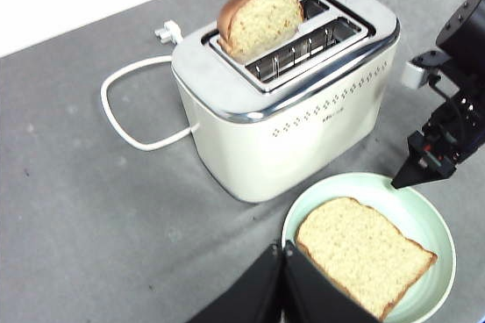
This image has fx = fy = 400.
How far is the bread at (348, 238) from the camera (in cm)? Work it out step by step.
Real size ≈ 14.0 cm
Edges: (314, 210), (408, 288)
Apparent size = √((408 − 314)² + (288 − 210)²) = 122 px
Depth = focal length × real size ÷ apparent size = 400 × 14.0 ÷ 122 = 45.9 cm
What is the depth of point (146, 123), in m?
0.63
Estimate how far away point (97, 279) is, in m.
0.48
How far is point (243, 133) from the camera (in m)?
0.39
